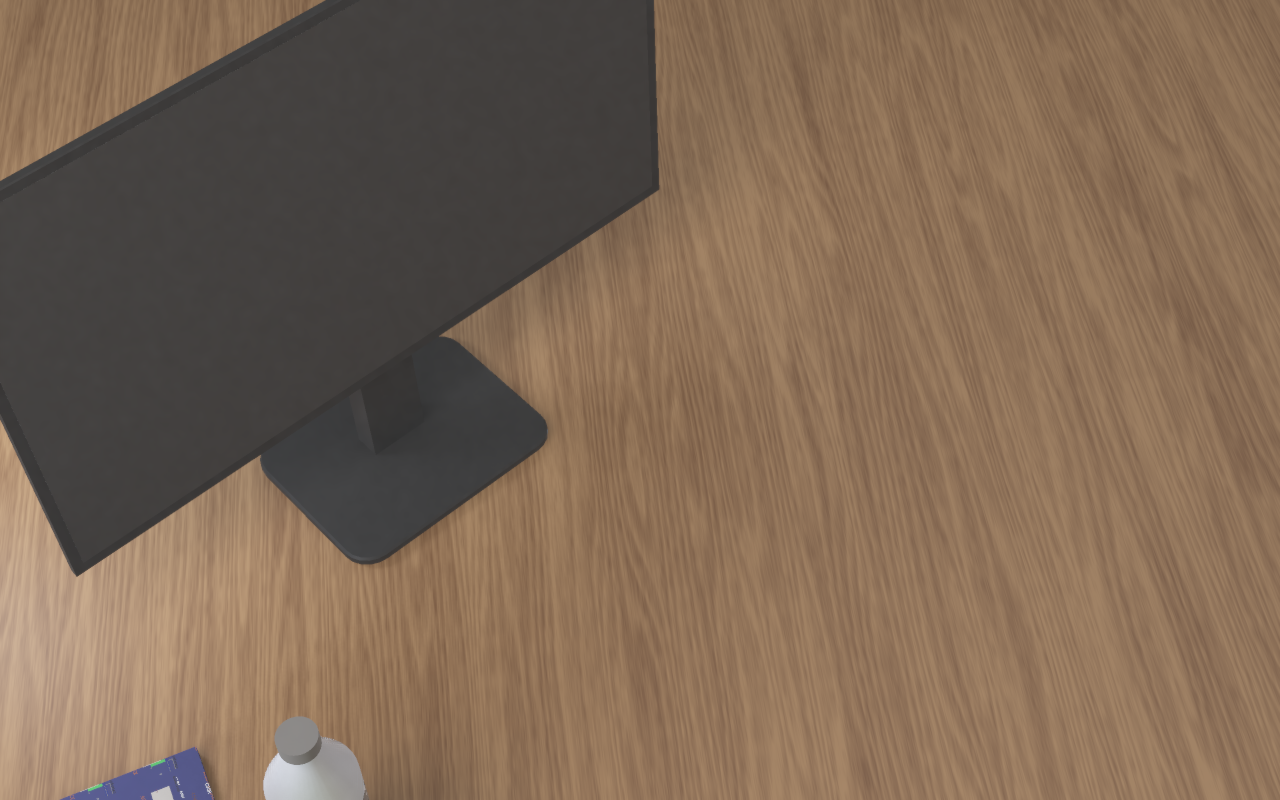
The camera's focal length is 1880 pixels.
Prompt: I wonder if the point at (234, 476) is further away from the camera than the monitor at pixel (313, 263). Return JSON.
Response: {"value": true}

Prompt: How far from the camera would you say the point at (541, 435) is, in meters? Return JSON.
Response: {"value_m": 1.68}

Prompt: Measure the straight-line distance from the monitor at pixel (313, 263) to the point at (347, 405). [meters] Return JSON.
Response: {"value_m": 0.28}

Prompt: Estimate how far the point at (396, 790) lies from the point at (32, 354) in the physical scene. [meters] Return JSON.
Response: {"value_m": 0.44}

